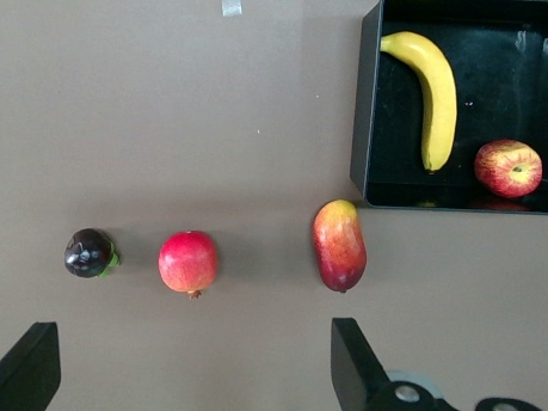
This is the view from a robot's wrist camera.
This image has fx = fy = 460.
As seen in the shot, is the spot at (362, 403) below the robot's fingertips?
Yes.

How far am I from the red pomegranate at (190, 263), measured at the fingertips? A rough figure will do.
Something like 16 in.

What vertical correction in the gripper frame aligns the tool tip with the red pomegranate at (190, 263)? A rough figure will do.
The gripper should go 4 in down.

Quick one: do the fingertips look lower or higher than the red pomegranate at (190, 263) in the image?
In the image, the fingertips appear lower than the red pomegranate at (190, 263).

